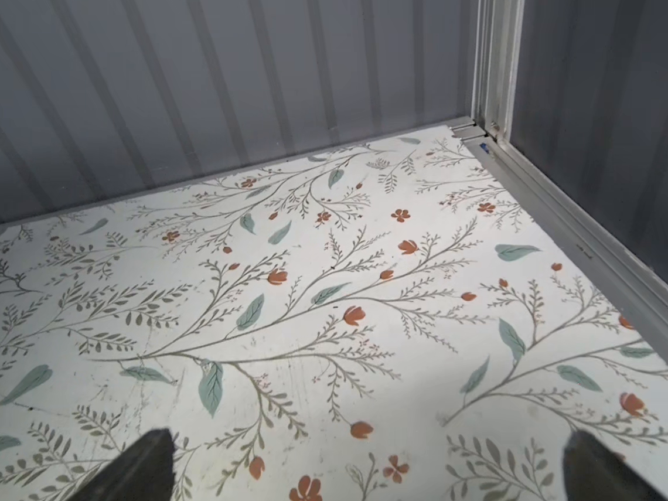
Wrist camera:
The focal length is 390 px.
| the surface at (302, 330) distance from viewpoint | 0.276 m |
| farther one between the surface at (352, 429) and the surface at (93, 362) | the surface at (93, 362) |
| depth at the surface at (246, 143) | 0.475 m |
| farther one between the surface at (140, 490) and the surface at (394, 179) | the surface at (394, 179) |
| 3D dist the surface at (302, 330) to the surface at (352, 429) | 0.075 m |
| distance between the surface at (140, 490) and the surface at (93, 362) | 0.242 m |
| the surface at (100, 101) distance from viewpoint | 0.423 m |
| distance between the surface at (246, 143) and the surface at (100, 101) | 0.149 m |
